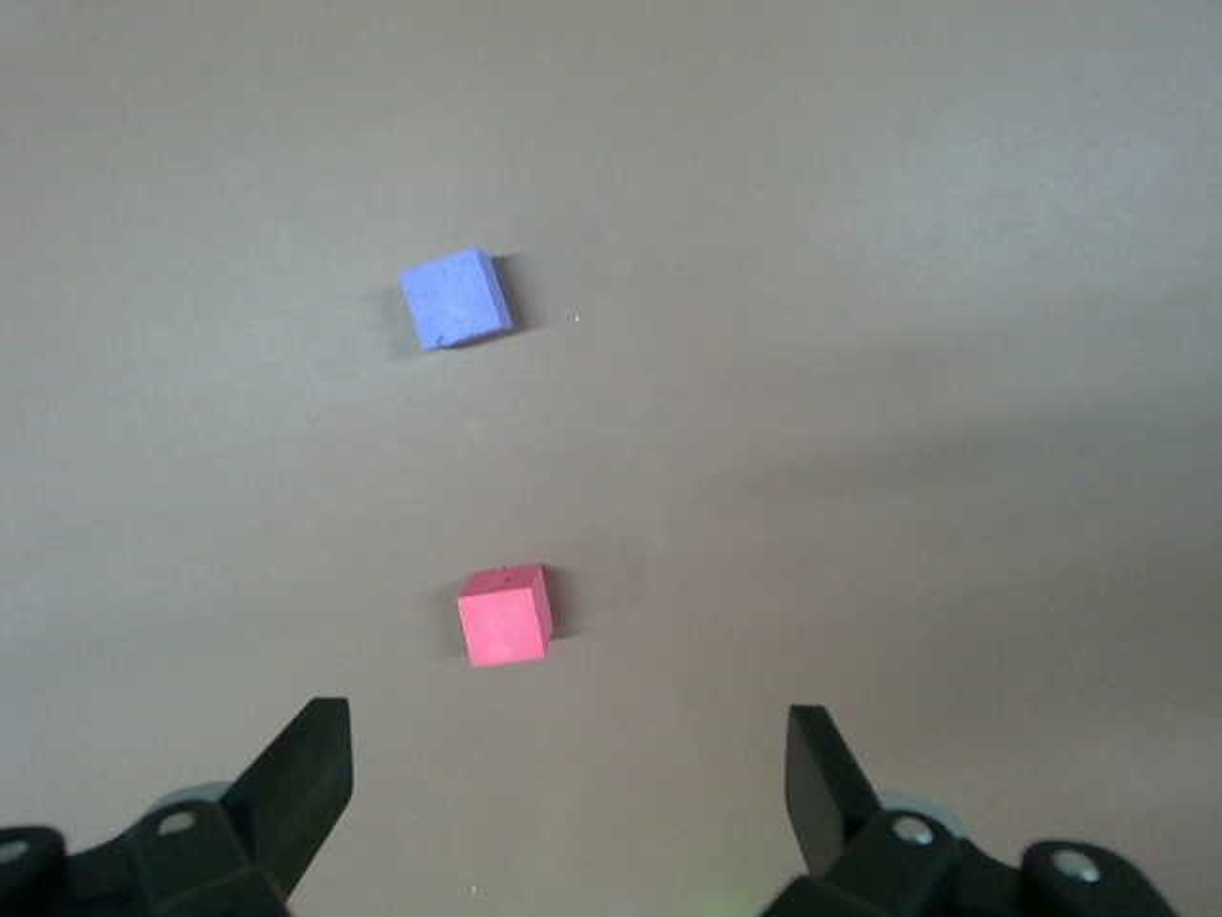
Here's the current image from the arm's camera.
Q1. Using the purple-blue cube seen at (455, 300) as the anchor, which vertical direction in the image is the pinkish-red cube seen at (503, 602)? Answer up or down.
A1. down

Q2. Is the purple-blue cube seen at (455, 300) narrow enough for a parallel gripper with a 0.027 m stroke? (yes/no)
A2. no

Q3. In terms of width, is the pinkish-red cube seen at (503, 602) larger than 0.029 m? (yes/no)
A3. yes

